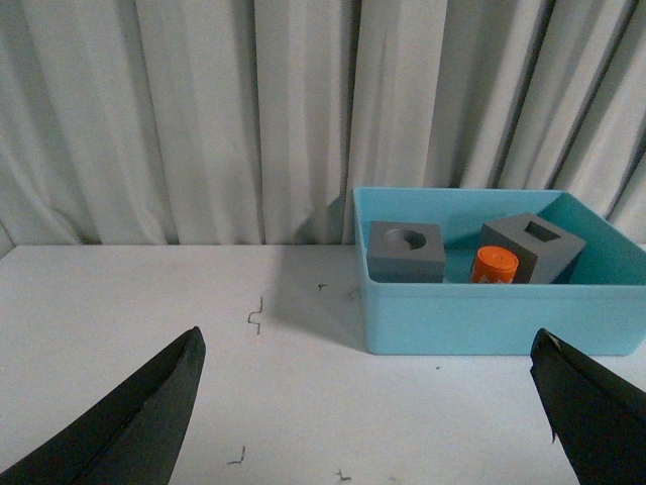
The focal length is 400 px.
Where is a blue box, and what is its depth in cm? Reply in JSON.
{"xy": [454, 317], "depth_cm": 40.5}
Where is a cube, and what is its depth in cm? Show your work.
Position in the image: (548, 250)
Endpoints: (482, 226), (572, 273)
Apparent span = √((572 - 482)² + (273 - 226)²) = 102 px
Actual span ≈ 12.4 cm
Depth = focal length × actual span / apparent span = 400 × 12.4 / 102 = 48.6 cm
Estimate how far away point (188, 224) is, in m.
0.599
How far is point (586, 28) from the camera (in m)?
0.461
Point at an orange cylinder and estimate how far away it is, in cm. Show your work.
Position in the image: (495, 263)
Endpoints: (474, 263), (518, 265)
Apparent span = √((518 - 474)² + (265 - 263)²) = 44 px
Actual span ≈ 4.8 cm
Depth = focal length × actual span / apparent span = 400 × 4.8 / 44 = 43.6 cm
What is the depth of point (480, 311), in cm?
40.0
